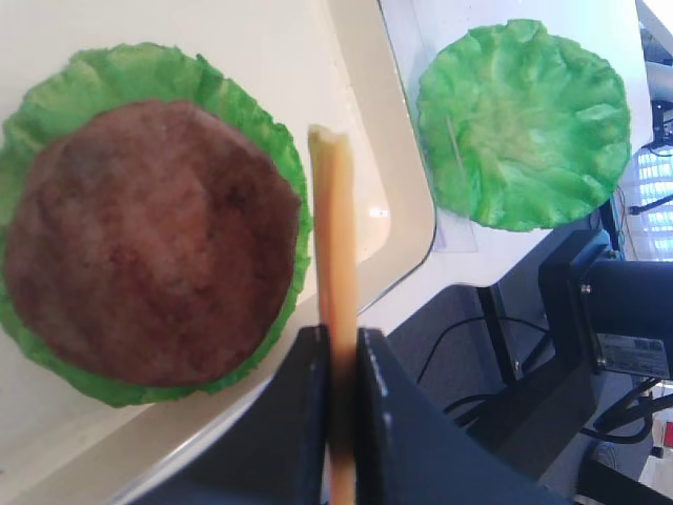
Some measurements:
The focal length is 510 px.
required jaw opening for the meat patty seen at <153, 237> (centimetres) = 8.6
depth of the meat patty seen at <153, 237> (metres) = 0.151
